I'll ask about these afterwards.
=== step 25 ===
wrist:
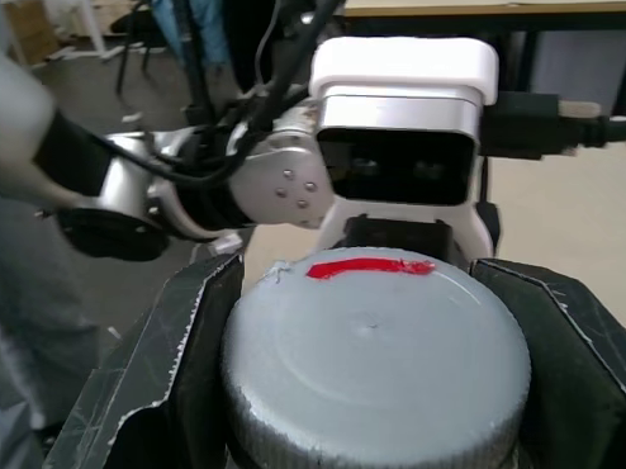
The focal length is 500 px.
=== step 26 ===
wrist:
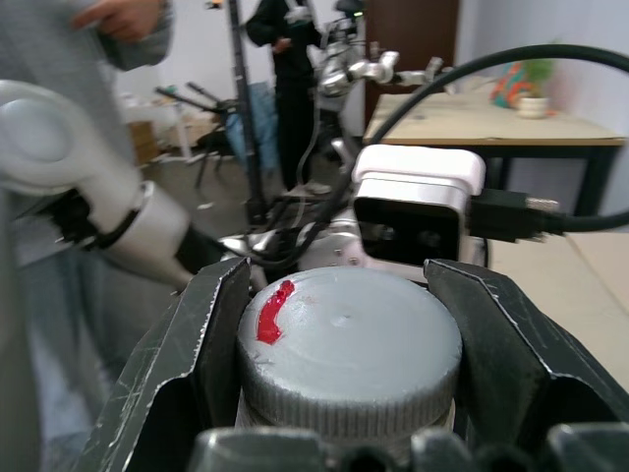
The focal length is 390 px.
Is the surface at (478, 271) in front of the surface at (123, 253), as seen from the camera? yes
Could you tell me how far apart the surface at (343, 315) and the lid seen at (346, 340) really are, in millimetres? 8
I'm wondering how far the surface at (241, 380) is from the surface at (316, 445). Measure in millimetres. 29
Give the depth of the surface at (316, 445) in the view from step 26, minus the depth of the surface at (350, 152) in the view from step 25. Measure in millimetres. -74
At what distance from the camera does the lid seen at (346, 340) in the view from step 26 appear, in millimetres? 75
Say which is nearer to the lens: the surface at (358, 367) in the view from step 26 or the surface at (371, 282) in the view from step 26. surface at (358, 367) in the view from step 26
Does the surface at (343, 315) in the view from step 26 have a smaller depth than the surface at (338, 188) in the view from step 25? yes
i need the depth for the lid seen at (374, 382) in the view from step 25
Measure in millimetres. 68
